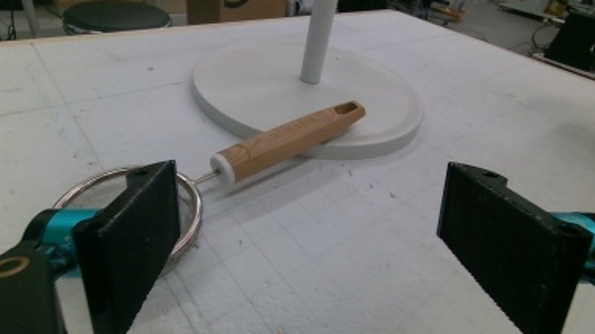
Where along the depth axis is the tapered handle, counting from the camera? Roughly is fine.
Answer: The tapered handle lies at roughly 21 centimetres from the camera.
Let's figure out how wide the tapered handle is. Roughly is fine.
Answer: Edge to edge, the tapered handle spans 2 centimetres.
